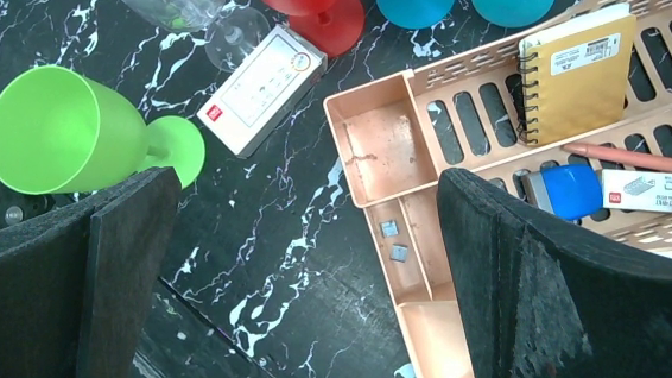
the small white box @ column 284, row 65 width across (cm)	6
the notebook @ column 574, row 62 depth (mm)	337
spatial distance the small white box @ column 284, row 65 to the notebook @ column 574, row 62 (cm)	23
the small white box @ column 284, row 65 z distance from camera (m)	0.41
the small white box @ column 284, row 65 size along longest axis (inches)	5
